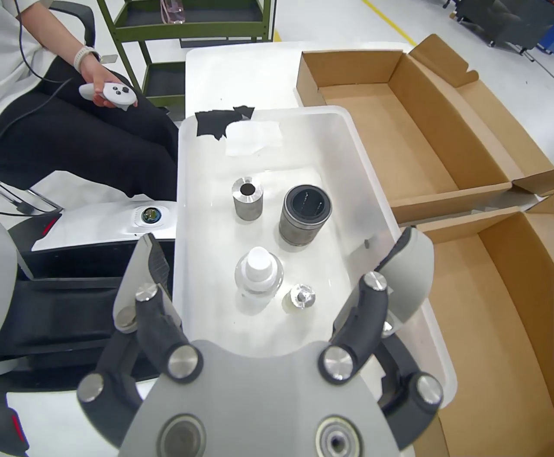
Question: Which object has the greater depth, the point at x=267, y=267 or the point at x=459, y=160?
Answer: It would be the point at x=459, y=160.

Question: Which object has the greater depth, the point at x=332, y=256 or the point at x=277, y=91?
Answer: It would be the point at x=277, y=91.

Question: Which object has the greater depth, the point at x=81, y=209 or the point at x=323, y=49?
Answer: It would be the point at x=81, y=209.

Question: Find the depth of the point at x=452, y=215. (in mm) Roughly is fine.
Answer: Close to 291 mm.

